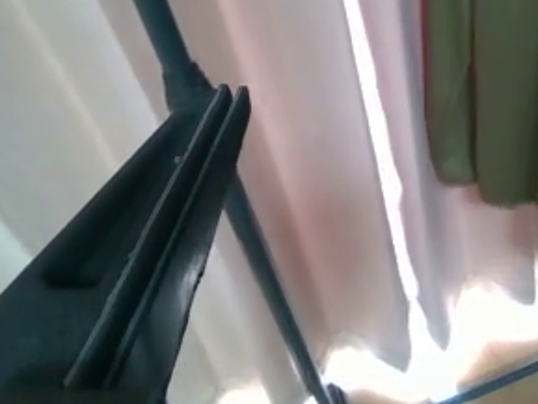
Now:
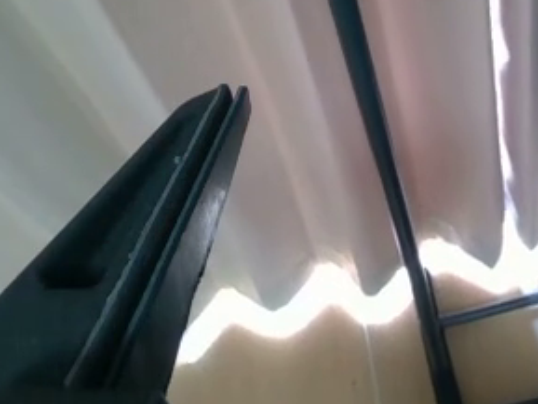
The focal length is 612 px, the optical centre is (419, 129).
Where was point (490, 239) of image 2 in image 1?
[399, 344]
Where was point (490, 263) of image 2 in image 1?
[402, 367]
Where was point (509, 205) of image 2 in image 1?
[414, 310]
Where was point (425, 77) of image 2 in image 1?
[323, 208]
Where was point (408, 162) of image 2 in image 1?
[313, 284]
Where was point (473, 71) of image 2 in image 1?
[368, 202]
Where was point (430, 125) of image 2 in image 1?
[332, 250]
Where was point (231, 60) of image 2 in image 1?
hidden
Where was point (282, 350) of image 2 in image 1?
out of view
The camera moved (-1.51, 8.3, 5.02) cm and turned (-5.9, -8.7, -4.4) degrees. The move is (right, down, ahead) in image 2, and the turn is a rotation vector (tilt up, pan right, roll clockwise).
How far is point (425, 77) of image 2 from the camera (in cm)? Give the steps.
Match in image 1: (323, 208)
Lens distortion: small
Corrected for the turn = (323, 208) rotated by (5.9, 8.7, 4.4) degrees = (414, 140)
Shift in y = 140 - 77 = 63 px
Pixels from centre = 140 - 129 = 11 px
Depth = (focal length * move down - pixels from centre * move ahead) / shift = (612 * 8.3 - 11 * 5.02) / 63 = (5079.6 - 55.22) / 63 = 5024.38 / 63 = 79.8 cm
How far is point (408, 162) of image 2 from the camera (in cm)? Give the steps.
Match in image 1: (313, 284)
Lens distortion: small
Corrected for the turn = (313, 284) rotated by (5.9, 8.7, 4.4) degrees = (399, 212)
Shift in y = 212 - 162 = 50 px
Pixels from centre = 212 - 129 = 83 px
Depth = (focal length * move down - pixels from centre * move ahead) / shift = (612 * 8.3 - 83 * 5.02) / 50 = (5079.6 - 416.66) / 50 = 4662.94 / 50 = 93.3 cm
